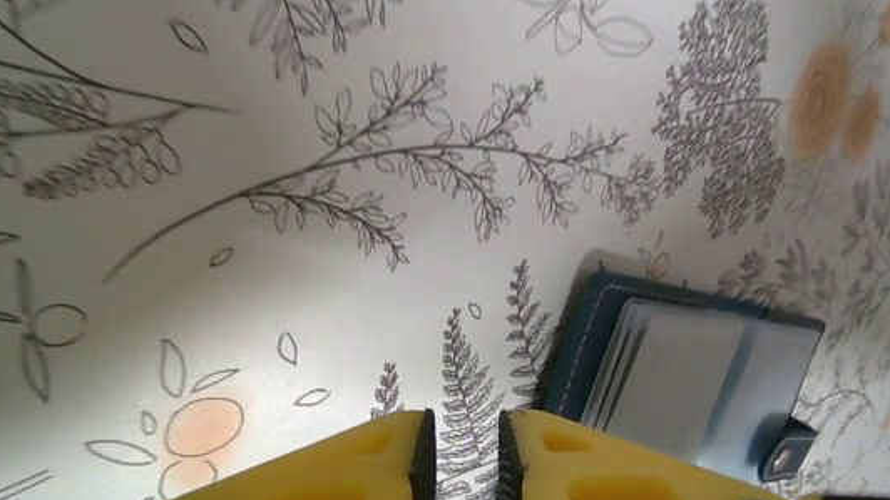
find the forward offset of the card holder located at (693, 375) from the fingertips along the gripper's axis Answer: 7.8 centimeters.
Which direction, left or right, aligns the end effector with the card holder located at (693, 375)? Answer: Right.
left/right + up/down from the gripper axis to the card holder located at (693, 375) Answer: Right: 6.7 centimeters, then down: 5.6 centimeters.
